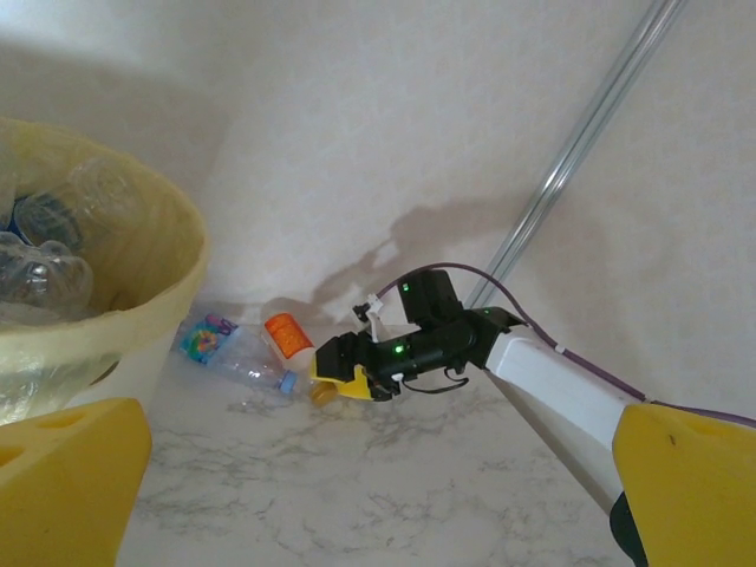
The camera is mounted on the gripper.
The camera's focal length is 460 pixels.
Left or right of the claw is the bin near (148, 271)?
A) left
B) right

A)

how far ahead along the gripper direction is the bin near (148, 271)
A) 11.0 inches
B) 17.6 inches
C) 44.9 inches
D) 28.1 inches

A)

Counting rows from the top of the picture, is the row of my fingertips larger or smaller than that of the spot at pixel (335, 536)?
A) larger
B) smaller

B)

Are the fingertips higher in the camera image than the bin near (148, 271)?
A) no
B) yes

A)

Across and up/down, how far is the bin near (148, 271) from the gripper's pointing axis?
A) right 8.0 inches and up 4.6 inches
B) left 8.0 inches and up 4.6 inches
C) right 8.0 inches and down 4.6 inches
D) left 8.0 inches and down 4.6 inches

D)

